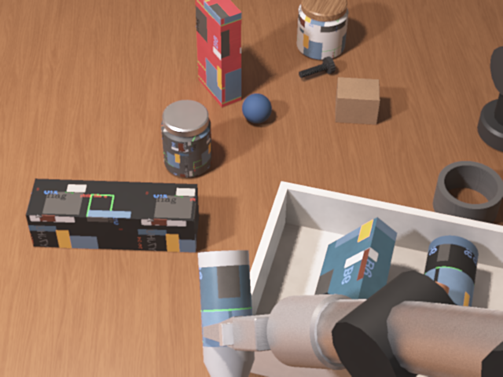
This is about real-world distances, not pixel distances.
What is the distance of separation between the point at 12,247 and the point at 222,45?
42.9 cm

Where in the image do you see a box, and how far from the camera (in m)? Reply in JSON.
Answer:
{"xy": [357, 100], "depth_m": 1.459}

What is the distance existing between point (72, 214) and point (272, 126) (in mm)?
374

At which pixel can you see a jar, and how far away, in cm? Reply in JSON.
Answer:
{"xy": [322, 27], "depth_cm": 154.4}

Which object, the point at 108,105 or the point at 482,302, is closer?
the point at 482,302

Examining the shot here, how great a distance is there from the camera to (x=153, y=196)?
1.291 meters

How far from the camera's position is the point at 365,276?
116.3cm

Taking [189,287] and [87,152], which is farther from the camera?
[87,152]

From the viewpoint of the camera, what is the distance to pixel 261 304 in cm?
125.1

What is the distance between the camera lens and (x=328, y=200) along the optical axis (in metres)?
1.291

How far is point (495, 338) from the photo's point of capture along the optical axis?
0.609 metres

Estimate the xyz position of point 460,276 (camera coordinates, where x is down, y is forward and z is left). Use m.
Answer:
(0.112, 1.205, -0.266)

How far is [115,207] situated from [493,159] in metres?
0.583

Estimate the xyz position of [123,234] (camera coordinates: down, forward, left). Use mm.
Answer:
(63, 1289, 174)

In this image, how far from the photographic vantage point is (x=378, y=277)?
117.7cm

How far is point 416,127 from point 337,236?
265mm

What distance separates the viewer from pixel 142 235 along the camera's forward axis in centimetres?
128.9

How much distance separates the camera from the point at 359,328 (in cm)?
74.1
